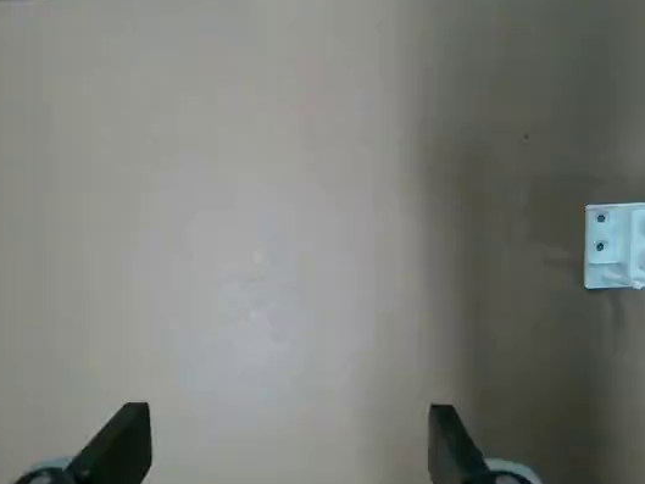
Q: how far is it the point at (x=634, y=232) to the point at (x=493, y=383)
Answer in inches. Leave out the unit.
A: 9.7
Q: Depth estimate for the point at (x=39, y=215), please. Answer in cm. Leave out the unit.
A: 60.7
